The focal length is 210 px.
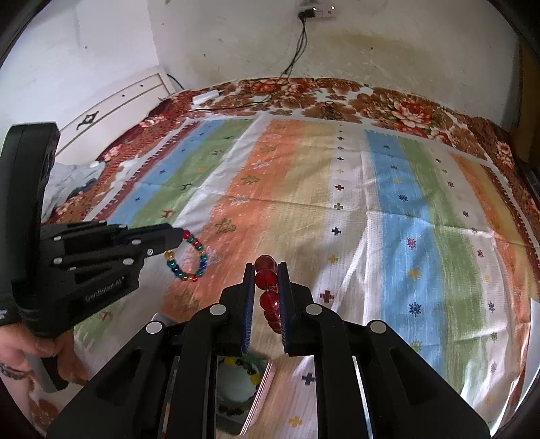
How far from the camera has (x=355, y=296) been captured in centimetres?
25.5

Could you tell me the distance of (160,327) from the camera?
0.064 m

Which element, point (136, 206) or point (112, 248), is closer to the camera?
point (112, 248)

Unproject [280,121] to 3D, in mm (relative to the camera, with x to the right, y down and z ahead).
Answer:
(38, -344, 655)

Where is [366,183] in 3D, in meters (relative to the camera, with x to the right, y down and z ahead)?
(0.207, -0.081, 0.407)

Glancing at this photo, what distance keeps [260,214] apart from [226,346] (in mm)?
319

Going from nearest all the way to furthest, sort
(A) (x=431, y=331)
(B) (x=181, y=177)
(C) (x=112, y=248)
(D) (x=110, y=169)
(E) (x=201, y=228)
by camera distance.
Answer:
(C) (x=112, y=248)
(A) (x=431, y=331)
(E) (x=201, y=228)
(B) (x=181, y=177)
(D) (x=110, y=169)

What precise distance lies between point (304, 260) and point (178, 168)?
422 mm

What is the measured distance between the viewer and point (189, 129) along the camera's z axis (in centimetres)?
70.8

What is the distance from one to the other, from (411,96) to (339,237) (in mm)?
871

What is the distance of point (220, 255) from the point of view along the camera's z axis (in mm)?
325

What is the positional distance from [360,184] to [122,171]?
731 mm

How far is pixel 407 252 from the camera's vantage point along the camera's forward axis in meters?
0.287

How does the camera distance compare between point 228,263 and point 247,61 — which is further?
point 247,61

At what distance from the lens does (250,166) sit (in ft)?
1.600

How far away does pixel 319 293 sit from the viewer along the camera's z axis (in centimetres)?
26.7

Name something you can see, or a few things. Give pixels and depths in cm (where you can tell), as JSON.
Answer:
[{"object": "box", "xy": [243, 392], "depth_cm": 18.0}, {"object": "multicoloured bracelet", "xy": [189, 258]}]

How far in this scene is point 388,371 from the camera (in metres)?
0.044
